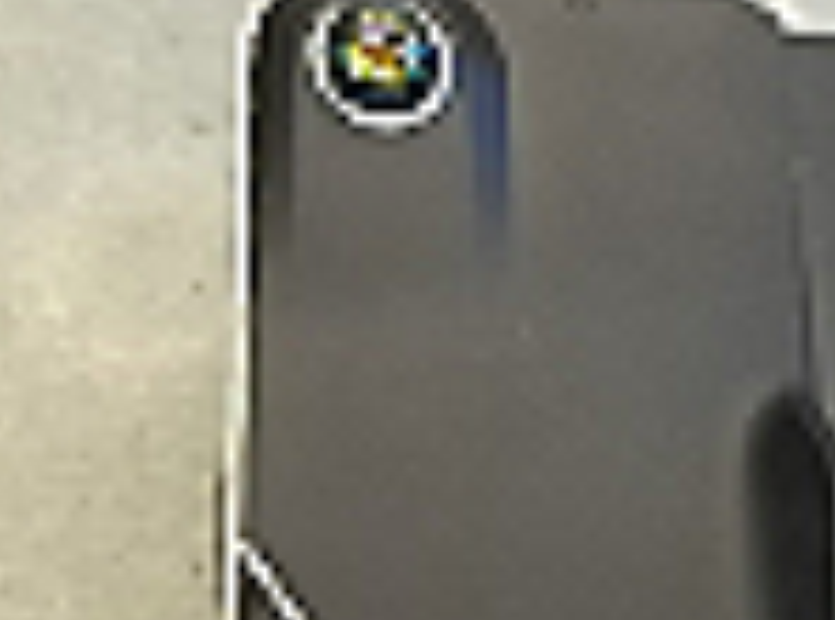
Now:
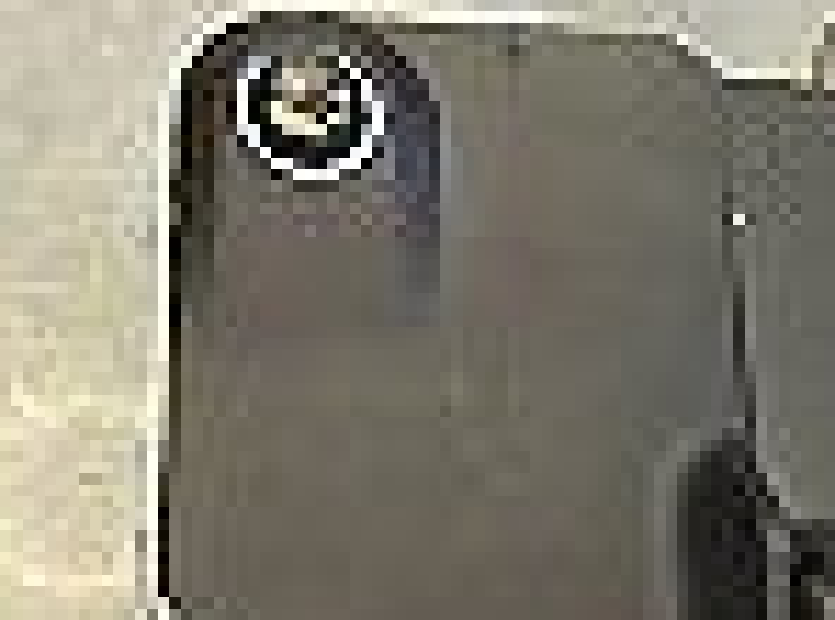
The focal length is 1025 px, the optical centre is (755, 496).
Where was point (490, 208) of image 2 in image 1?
[558, 157]
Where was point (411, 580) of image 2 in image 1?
[486, 524]
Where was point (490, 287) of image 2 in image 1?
[559, 236]
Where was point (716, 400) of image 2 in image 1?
[782, 349]
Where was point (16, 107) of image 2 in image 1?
[80, 67]
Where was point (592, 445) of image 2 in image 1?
[660, 393]
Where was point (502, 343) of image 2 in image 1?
[571, 292]
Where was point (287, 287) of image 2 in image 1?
[362, 235]
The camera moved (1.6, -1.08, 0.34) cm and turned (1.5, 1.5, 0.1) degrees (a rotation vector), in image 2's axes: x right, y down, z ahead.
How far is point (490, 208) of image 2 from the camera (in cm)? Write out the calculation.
Same point in image 1: (558, 157)
Lens distortion: small
Corrected for the turn = (558, 157) rotated by (-1.5, -1.5, -0.1) degrees = (531, 185)
Parallax in x = 531 − 490 = 41 px
Pixels from centre = 531 − 755 = -224 px
Depth = (focal length × move right − pixels from centre × move ahead) ÷ parallax = (1025 × 1.6 − (-224) × 0.34) ÷ 41 = (1640 − (-76.16)) ÷ 41 = 1716.16 ÷ 41 = 41.9 cm
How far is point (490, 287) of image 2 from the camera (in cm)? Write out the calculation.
Same point in image 1: (559, 236)
Lens distortion: small
Corrected for the turn = (559, 236) rotated by (-1.5, -1.5, -0.1) degrees = (532, 263)
Parallax in x = 532 − 490 = 42 px
Pixels from centre = 532 − 755 = -223 px
Depth = (focal length × move right − pixels from centre × move ahead) ÷ parallax = (1025 × 1.6 − (-223) × 0.34) ÷ 42 = (1640 − (-75.82)) ÷ 42 = 1715.82 ÷ 42 = 40.9 cm
